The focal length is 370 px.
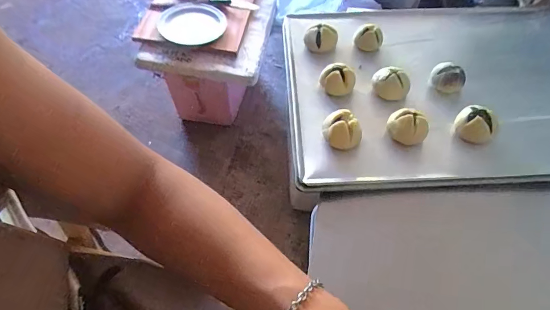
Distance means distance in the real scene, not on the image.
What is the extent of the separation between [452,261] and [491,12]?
412mm

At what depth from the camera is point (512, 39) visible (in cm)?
55.1

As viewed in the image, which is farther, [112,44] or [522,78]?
[112,44]

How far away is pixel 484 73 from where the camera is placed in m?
0.493

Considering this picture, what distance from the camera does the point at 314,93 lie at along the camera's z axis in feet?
1.601

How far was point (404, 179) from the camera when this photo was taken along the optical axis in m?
0.396

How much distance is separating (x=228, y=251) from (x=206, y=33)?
1.060 meters

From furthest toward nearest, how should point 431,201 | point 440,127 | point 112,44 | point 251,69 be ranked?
point 112,44
point 251,69
point 440,127
point 431,201

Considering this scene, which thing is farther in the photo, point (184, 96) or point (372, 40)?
point (184, 96)

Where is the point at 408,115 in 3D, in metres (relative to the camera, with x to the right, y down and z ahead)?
(0.150, -0.044, 0.412)

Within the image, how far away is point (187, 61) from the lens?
1198 mm

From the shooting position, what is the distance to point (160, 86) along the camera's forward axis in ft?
5.527

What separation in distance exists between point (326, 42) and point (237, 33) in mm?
766

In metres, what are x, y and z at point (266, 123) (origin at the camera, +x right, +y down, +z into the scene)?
(-0.037, -0.137, 1.623)

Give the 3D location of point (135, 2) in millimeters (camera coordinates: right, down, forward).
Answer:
(-800, -875, 2107)

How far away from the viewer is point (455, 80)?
1.567ft

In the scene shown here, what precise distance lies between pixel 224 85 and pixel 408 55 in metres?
0.758

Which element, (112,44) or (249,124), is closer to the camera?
(249,124)

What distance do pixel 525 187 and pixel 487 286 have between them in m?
0.118

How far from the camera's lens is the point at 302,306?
0.922ft

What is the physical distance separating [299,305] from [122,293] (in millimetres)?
306

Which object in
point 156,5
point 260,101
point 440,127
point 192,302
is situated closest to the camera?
point 440,127

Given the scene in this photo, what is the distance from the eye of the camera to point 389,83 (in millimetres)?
468
